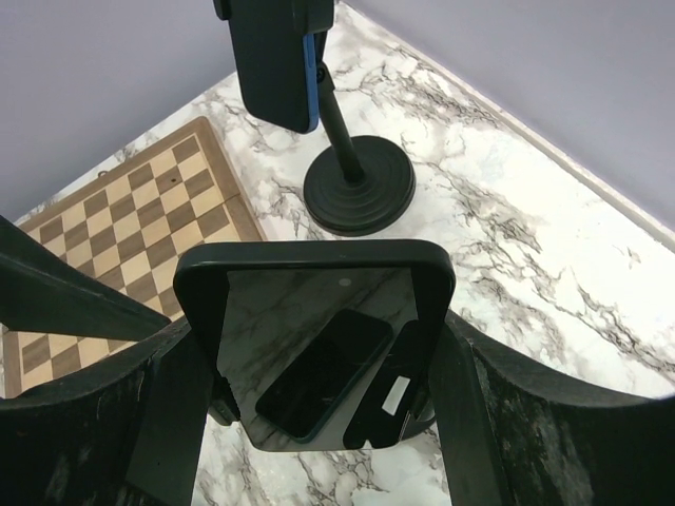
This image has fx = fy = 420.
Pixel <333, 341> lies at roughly 12.1 cm from the camera.
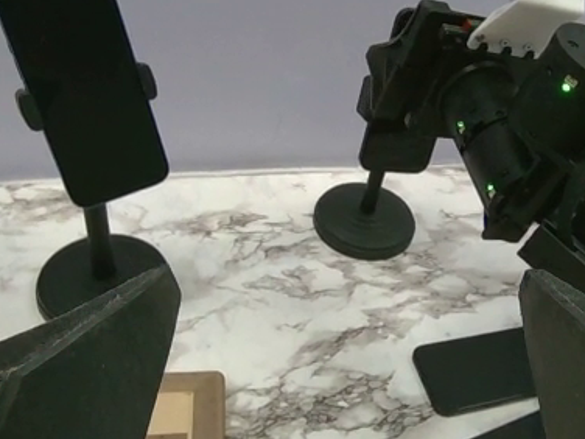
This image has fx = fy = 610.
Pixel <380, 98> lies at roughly 48.7 cm from the camera.
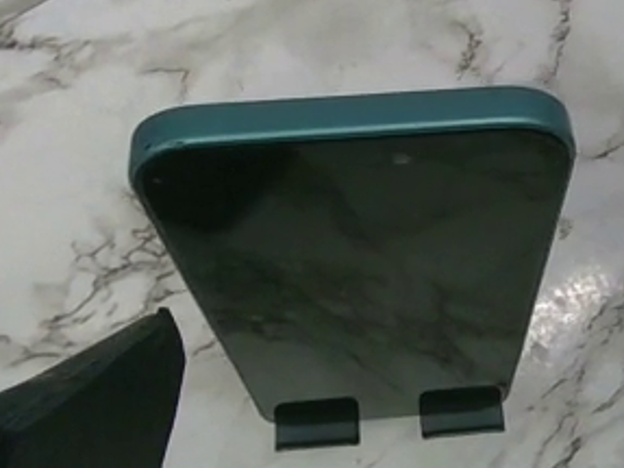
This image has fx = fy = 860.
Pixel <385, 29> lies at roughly 30.5 cm from the camera.
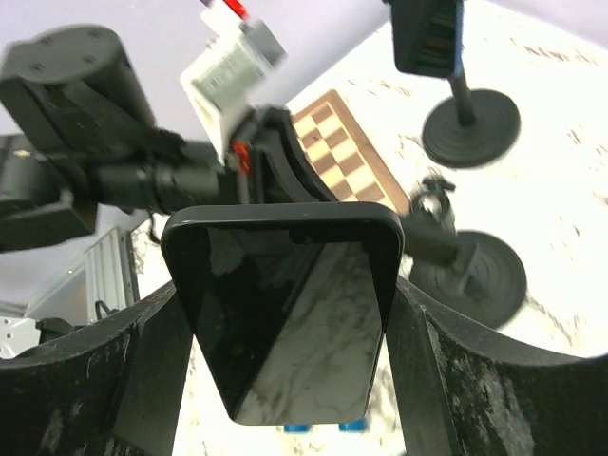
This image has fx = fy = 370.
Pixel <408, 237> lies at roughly 23.5 cm from the camera.
